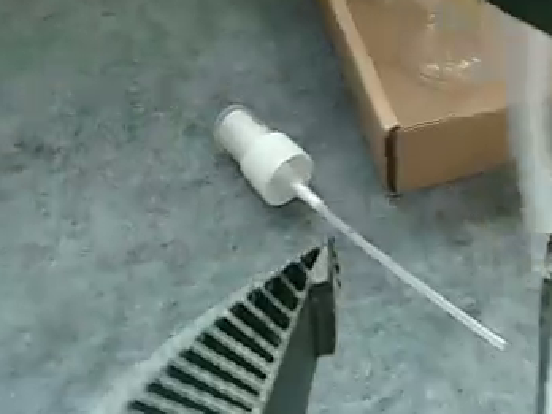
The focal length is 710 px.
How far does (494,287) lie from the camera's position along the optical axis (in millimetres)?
244

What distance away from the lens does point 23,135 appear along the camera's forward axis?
31.4 centimetres

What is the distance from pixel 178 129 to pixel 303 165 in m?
0.064

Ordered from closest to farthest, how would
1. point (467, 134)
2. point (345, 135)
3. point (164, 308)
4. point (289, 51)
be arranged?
point (467, 134) → point (164, 308) → point (345, 135) → point (289, 51)

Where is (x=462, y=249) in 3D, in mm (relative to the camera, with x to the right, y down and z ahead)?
(67, 16, 254)

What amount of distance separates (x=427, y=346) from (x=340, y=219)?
58mm

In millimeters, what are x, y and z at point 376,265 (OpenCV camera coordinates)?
(36, 21, 256)

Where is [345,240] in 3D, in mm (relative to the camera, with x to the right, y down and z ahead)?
(25, 12, 263)

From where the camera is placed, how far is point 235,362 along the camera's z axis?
0.105 m

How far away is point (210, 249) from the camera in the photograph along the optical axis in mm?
271

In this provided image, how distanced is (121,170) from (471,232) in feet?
0.463

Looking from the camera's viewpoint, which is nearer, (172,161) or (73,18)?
(172,161)

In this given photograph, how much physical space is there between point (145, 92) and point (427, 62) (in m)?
0.124

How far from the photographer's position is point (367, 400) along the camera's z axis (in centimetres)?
23.3

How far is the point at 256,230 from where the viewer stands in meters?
0.272

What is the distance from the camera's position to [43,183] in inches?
11.78

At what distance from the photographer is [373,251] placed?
25.3cm

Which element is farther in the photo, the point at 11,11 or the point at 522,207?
the point at 11,11

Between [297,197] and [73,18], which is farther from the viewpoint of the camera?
[73,18]

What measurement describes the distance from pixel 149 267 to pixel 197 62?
101 mm

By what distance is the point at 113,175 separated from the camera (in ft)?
0.972

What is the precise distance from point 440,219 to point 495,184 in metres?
0.026

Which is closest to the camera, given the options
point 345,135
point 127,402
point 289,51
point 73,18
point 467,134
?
point 127,402
